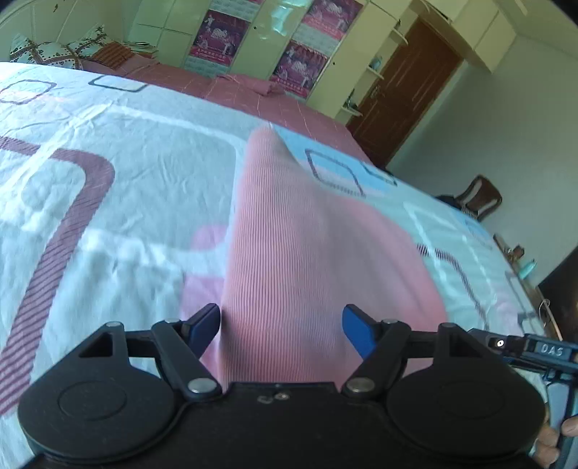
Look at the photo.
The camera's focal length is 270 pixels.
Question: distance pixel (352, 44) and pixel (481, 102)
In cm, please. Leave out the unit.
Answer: 162

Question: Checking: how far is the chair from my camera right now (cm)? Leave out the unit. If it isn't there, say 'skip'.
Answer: 196

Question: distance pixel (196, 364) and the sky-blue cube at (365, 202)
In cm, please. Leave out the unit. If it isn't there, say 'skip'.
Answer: skip

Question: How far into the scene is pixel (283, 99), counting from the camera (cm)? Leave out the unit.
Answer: 160

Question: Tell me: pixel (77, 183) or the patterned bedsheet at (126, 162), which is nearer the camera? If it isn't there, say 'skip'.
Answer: pixel (77, 183)

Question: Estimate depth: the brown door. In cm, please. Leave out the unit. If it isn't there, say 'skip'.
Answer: 247

